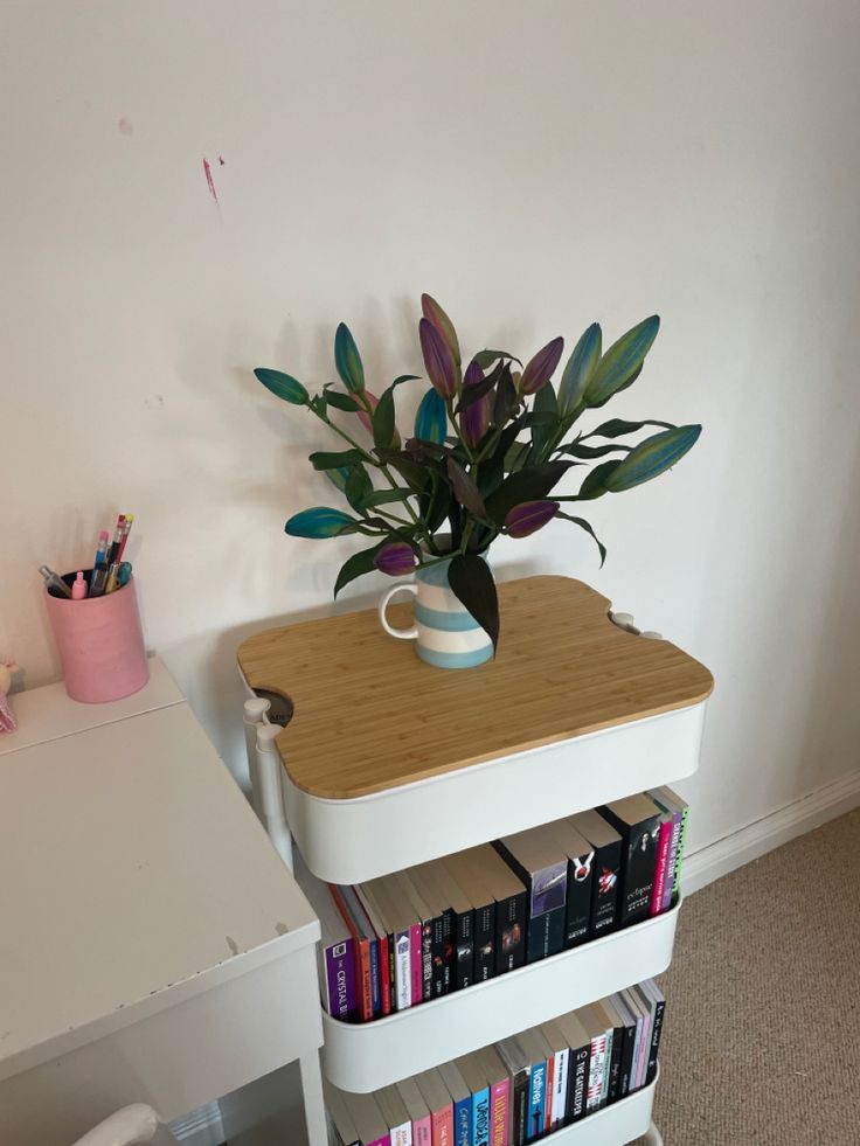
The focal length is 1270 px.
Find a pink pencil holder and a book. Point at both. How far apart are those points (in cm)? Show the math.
Pink pencil holder: pixel (99, 644), depth ≈ 119.0 cm
Book: pixel (331, 947), depth ≈ 119.8 cm
Gap across the image ≈ 36.0 cm
Depth gap = 119.8 − 119.0 = 0.8 cm
Total distance = √(gap across the image² + depth gap²) = √(36.0² + 0.8²) = 36.0 cm
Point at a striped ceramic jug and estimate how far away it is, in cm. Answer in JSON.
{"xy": [439, 623], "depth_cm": 124.3}
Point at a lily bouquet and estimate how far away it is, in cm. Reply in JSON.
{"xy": [474, 452], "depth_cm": 119.8}
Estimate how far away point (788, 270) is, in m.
1.56
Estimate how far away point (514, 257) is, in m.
1.35
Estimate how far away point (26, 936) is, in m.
0.96
